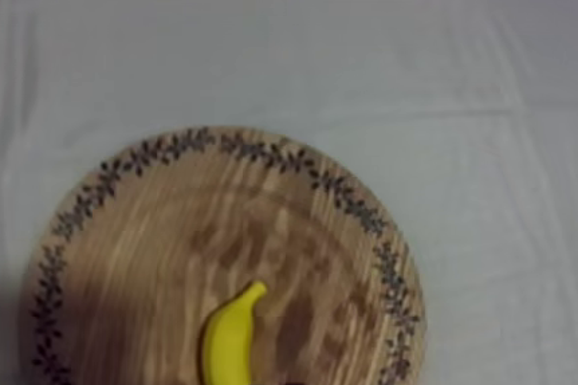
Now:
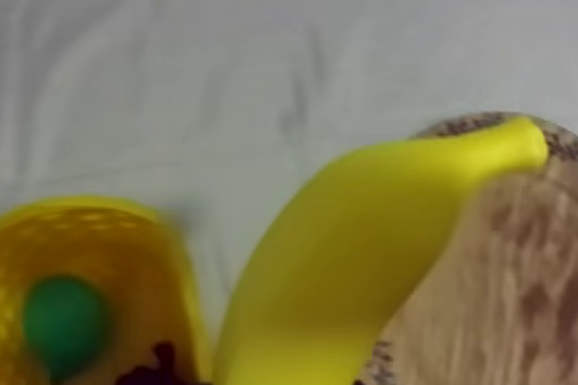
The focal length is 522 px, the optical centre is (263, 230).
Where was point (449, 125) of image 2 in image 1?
[145, 144]
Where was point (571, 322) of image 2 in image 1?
[297, 349]
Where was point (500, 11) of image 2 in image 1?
[228, 19]
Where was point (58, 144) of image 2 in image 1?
out of view
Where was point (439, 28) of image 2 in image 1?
[151, 44]
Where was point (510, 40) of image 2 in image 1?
[233, 49]
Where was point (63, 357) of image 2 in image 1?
out of view
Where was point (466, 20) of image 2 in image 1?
[183, 33]
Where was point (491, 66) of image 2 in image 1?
[205, 77]
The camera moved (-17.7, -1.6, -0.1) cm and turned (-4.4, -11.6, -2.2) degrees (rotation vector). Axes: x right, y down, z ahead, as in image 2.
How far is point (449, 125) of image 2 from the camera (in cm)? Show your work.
In image 1: (145, 144)
Lens distortion: too large to triangulate
Depth ≈ 44.6 cm
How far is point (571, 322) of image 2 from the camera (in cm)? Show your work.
In image 1: (297, 349)
Lens distortion: too large to triangulate
Depth ≈ 41.3 cm
